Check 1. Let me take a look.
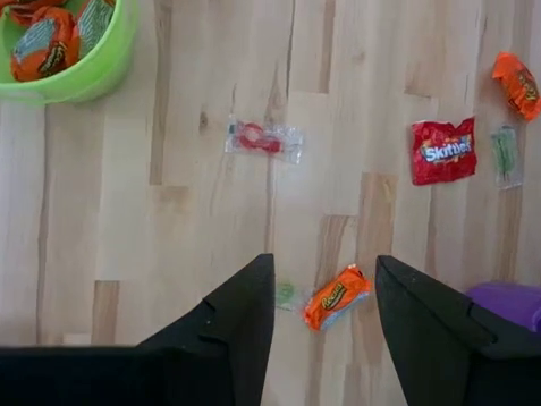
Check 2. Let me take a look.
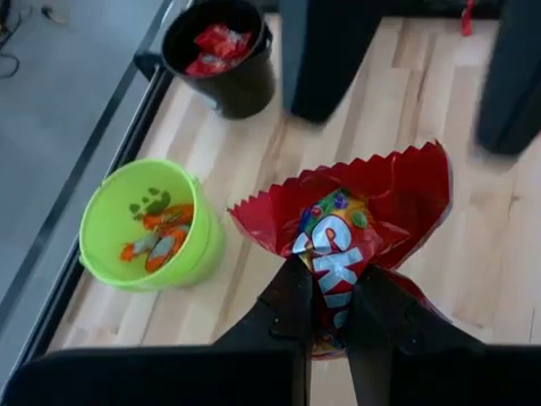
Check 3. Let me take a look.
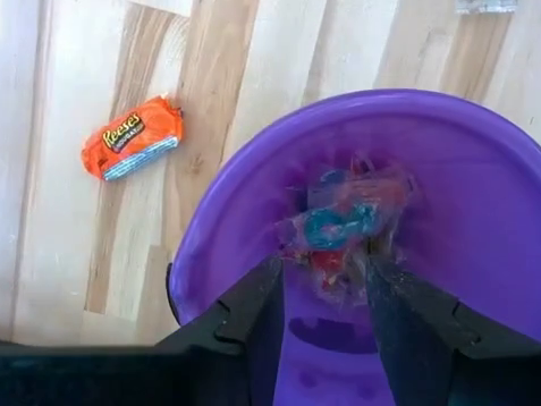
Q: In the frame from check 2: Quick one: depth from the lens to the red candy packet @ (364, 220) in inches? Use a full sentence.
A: The distance from the camera to the red candy packet @ (364, 220) is 3.5 in.
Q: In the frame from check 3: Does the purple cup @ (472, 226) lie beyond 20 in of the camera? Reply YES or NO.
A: NO
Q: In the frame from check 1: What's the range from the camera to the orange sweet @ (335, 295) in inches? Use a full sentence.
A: From the lens, the orange sweet @ (335, 295) is about 15.1 in away.
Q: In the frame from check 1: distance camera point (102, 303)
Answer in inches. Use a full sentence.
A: The camera depth at point (102, 303) is 14.4 in.
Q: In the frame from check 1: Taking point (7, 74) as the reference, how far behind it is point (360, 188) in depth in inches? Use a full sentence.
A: With point (7, 74) set to zero depth, point (360, 188) sits at 3.4 in.
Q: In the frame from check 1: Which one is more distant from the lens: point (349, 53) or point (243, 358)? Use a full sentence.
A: Looking at point (349, 53) and point (243, 358), the one further back is point (349, 53).
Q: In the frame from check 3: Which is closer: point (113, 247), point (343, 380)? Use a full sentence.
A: The nearer to the camera, of point (113, 247) and point (343, 380), is point (343, 380).
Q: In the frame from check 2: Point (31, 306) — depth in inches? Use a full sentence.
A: The distance between the lens and point (31, 306) is 63.5 in.
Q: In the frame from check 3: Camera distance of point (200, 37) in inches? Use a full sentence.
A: Point (200, 37) lies at roughly 10.0 in from the camera.
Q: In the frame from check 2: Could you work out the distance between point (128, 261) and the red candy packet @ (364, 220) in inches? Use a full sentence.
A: The actual distance between point (128, 261) and the red candy packet @ (364, 220) is close to 16.8 in.
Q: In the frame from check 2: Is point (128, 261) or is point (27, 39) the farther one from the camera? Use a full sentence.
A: Comparing how far point (128, 261) and point (27, 39) are from the camera, the farther is point (27, 39).
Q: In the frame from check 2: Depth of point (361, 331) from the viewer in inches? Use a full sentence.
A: Point (361, 331) has a depth from the camera of 3.2 in.
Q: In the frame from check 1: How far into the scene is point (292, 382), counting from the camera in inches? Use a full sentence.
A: Seen from the camera, point (292, 382) lies at a depth of 15.5 in.
